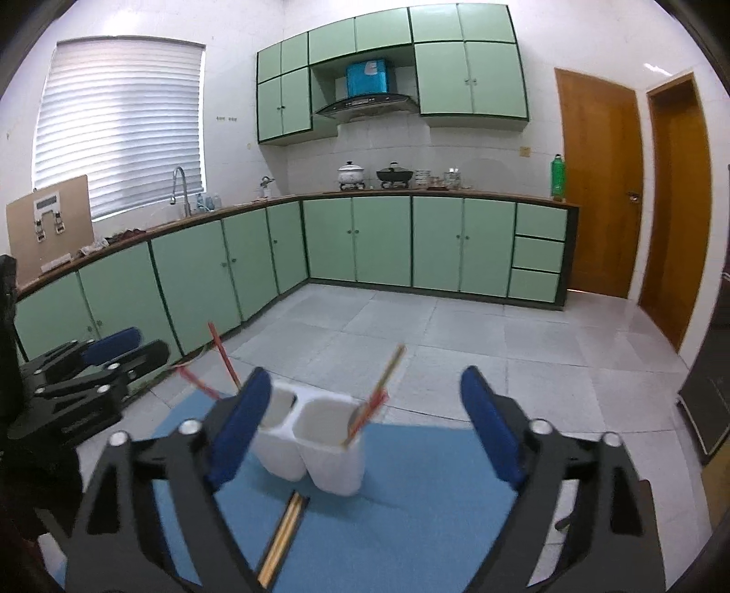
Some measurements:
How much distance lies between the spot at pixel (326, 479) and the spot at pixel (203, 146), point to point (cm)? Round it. 236
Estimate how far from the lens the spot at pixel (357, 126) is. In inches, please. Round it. 88
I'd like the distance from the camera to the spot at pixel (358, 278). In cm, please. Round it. 227
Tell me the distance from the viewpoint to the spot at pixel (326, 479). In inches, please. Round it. 11
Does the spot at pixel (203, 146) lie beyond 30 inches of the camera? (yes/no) Yes.
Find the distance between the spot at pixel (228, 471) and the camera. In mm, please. 60
